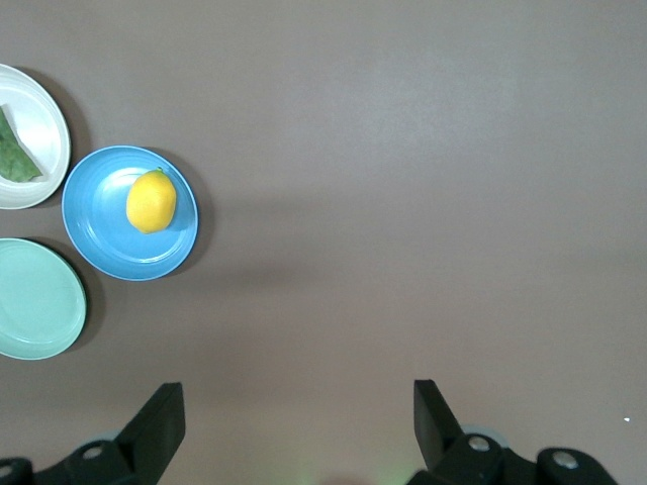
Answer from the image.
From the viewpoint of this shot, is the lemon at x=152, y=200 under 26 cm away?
Nope.
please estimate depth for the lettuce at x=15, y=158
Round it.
56 cm.
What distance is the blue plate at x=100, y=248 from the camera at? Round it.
59 cm.
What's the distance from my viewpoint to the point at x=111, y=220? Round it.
59 cm.
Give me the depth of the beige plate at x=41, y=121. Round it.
56 cm.
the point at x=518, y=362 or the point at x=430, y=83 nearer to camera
The point at x=430, y=83.
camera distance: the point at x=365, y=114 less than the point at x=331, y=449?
Yep.
